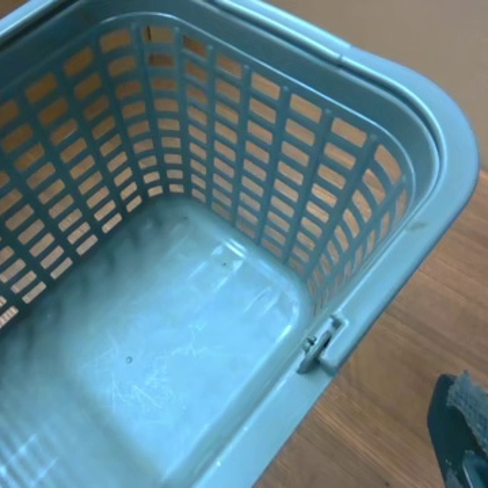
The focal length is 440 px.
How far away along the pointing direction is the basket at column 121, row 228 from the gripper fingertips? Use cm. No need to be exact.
Roughly 38 centimetres ahead of the tips.
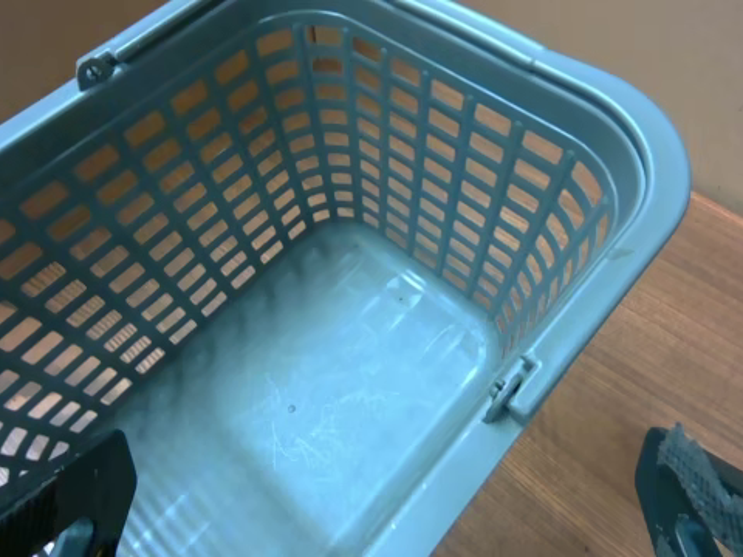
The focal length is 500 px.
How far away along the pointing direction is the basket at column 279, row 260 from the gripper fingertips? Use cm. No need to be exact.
Roughly 38 centimetres ahead of the tips.
